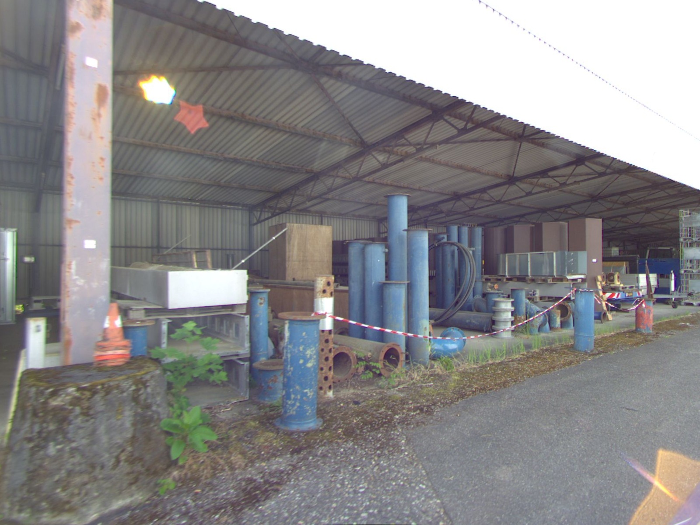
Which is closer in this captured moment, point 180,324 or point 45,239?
point 180,324

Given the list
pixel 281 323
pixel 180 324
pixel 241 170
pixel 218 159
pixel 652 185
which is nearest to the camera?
pixel 180 324

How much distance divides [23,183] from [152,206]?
3951 mm

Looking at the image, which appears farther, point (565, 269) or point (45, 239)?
point (45, 239)

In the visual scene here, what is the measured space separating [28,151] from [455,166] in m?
13.2

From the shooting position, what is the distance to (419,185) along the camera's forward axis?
1809 centimetres

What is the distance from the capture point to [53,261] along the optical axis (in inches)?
610

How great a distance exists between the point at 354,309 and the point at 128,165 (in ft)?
34.6

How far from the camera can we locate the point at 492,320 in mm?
8901

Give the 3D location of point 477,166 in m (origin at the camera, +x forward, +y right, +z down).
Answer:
(15.96, 4.75, -3.44)

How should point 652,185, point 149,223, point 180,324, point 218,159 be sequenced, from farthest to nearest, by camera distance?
1. point 652,185
2. point 149,223
3. point 218,159
4. point 180,324

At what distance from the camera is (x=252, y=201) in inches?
760

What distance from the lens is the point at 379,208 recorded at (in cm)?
2234

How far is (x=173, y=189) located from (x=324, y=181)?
5.67m

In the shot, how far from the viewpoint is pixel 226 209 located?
752 inches

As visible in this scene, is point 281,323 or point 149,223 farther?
point 149,223

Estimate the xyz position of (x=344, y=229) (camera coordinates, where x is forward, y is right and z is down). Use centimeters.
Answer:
(2281, -27, -166)

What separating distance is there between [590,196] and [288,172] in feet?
52.7

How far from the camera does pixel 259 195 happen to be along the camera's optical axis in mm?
18377

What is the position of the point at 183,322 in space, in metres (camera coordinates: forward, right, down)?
(5.89, -2.20, 0.77)

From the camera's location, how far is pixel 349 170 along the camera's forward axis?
15.7 m

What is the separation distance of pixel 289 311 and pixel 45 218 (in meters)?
15.1

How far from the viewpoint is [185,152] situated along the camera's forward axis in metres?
13.1
